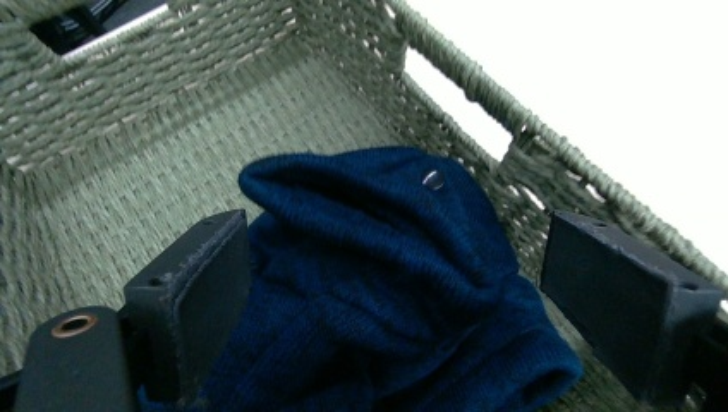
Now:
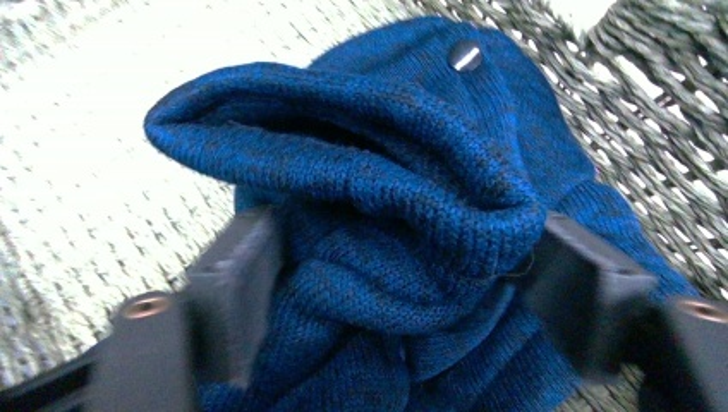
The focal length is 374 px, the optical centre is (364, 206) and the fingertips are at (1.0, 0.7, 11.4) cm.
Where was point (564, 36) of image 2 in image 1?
[484, 167]
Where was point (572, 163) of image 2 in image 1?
[503, 259]
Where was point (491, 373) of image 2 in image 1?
[430, 397]
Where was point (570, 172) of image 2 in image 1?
[502, 265]
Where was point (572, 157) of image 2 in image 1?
[503, 255]
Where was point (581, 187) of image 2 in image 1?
[509, 277]
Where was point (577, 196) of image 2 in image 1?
[506, 282]
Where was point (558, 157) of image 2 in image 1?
[494, 253]
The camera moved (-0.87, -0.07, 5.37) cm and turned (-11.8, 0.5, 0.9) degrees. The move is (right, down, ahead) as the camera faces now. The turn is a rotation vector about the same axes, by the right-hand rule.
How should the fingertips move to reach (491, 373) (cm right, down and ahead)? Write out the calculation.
Match in image 1: (430, 397)
Lens distortion: small
With the camera's turn undone = (430, 397) rotated by (11.8, -0.5, -0.9) degrees = (424, 307)
Shift in x = 424 - 491 = -67 px
Pixels from centre = 424 - 364 = 60 px
Depth = (focal length × move right - pixels from centre × move ahead) / shift = (374 × (-0.87) - 60 × 5.37) / (-67) = (-325.38 - 322.2) / (-67) = -647.58 / (-67) = 9.7 cm
Right of the camera = (x - centre x) × depth / focal length = (491 - 364) × 9.7 / 374 = 3.3 cm
Down from the camera = (y - centre y) × depth / focal length = (373 - 206) × 9.7 / 374 = 4.3 cm
Offset = (right, down, depth) - fingertips = (3.3, 4.3, 9.7) - (1.0, 0.7, 11.4) = (2.3, 3.6, -1.7) cm
If I closed now, would that point be between the fingertips? no
